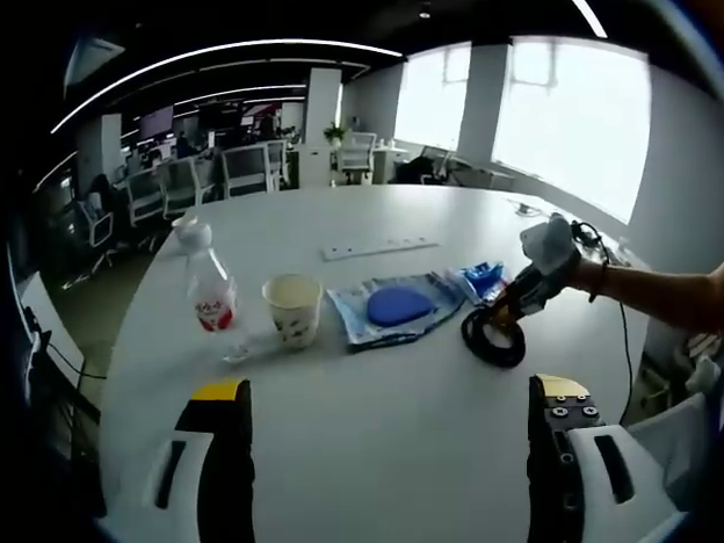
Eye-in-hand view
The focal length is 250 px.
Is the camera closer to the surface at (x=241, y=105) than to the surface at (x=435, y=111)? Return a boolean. True
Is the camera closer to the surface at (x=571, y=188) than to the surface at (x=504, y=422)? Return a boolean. False
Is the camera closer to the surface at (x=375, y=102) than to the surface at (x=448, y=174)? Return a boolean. False
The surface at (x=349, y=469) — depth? 0.6ft.
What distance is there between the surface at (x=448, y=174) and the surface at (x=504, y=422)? 9.5ft.
